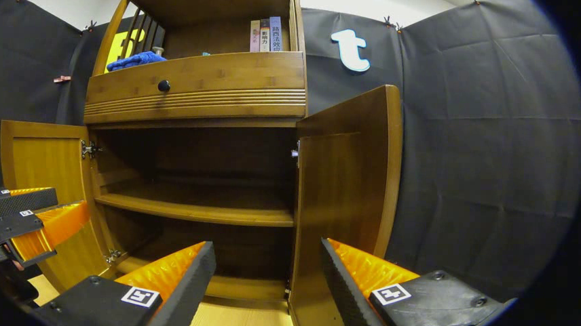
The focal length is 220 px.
### What is the depth value of point (148,104)?
1: 25.7 cm
2: 38.2 cm
2

### Is point (252,32) nearer to the camera than point (284,155), or the other way round?
1: point (252,32)
2: point (284,155)
1

### the camera and point (258,258) more than 100 cm apart?
1: No
2: Yes
1

